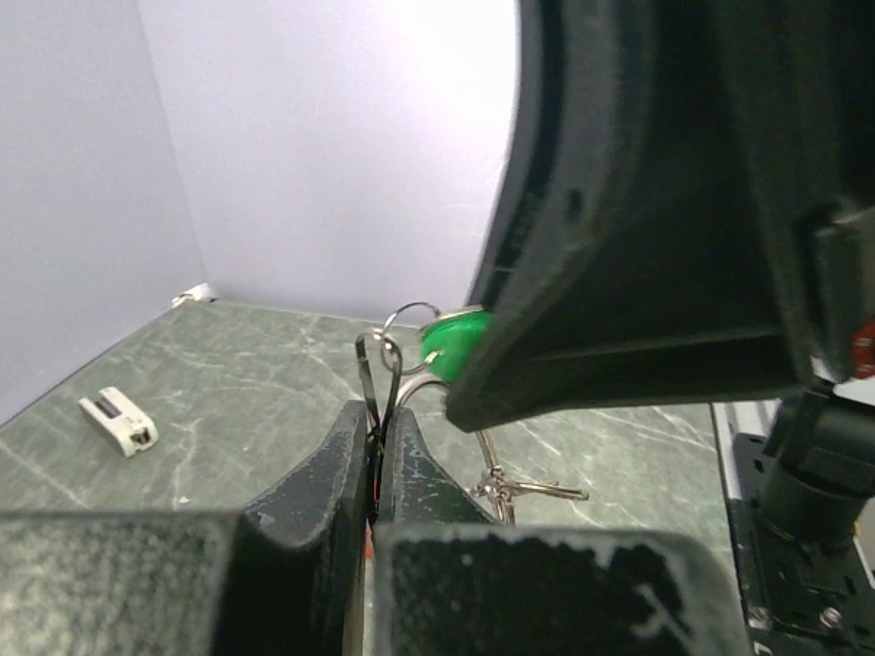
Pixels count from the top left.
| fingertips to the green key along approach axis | 7 millimetres |
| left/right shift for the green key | Right by 8 millimetres |
